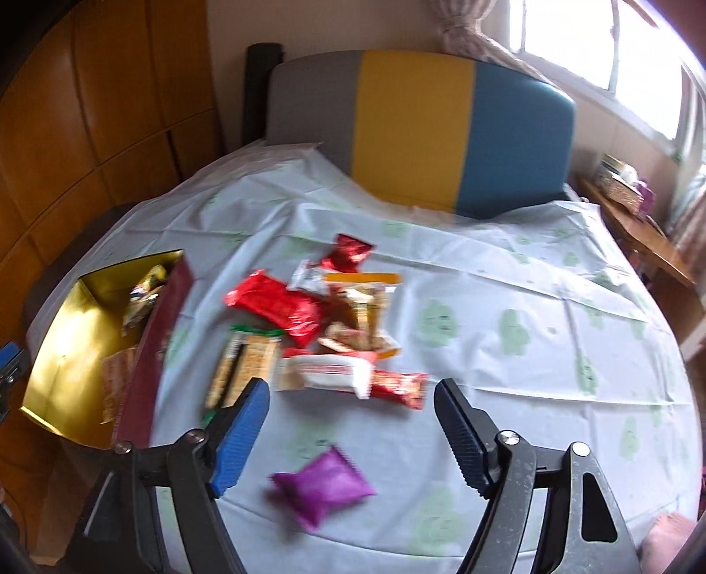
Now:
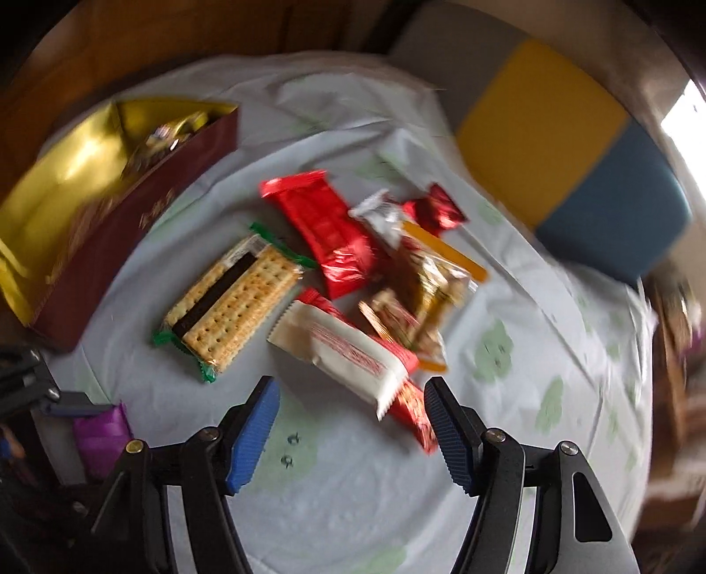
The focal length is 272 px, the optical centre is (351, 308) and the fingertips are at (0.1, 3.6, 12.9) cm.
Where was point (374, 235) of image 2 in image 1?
[311, 294]
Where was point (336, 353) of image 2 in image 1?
[319, 374]
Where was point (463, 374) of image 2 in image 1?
[419, 349]
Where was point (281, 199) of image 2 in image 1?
[243, 302]
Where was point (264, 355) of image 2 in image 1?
[278, 400]
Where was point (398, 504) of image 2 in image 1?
[420, 456]
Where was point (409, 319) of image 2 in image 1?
[355, 332]
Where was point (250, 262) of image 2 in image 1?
[243, 349]
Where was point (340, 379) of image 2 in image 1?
[328, 387]
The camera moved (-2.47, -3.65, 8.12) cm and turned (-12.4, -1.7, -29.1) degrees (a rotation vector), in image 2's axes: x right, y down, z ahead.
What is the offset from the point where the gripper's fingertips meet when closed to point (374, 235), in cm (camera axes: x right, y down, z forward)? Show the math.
Match in image 1: (311, 294)
Lens distortion: small
Without the rotation = (311, 294) rotated by (12.4, 1.7, 29.1) degrees = (345, 219)
Disparity in x = 345 - 374 = -29 px
Pixels from centre = 345 - 351 = -6 px
Depth = (focal length * move right - pixels from centre * move ahead) / disparity = (272 * (-2.47) - (-6) * 8.12) / (-29) = (-671.84 - (-48.72)) / (-29) = -623.12 / (-29) = 21.5 cm
Right of the camera ~ 1.9 cm
Down from the camera ~ -5.9 cm
From the fingertips = (right, down, depth) - fingertips = (1.9, -5.9, 21.5) - (0.1, 3.6, 12.9) = (1.8, -9.5, 8.6) cm
Between the fingers? no
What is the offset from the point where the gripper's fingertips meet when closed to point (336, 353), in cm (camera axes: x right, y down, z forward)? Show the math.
Match in image 1: (319, 374)
Lens distortion: small
Without the rotation = (319, 374) rotated by (12.4, 1.7, 29.1) degrees = (315, 295)
Disparity in y = 295 - 353 = -58 px
Pixels from centre = 295 - 308 = -13 px
Depth = (focal length * move down - pixels from centre * move ahead) / disparity = (272 * (-3.65) - (-13) * 8.12) / (-58) = (-992.8 - (-105.56)) / (-58) = -887.24 / (-58) = 15.3 cm
Right of the camera = (x - centre x) * depth / focal length = (336 - 351) * 15.3 / 272 = -0.8 cm
Down from the camera = (y - centre y) * depth / focal length = (353 - 308) * 15.3 / 272 = 2.5 cm
From the fingertips = (right, down, depth) - fingertips = (-0.8, 2.5, 15.3) - (0.1, 3.6, 12.9) = (-0.9, -1.1, 2.4) cm
Between the fingers? no
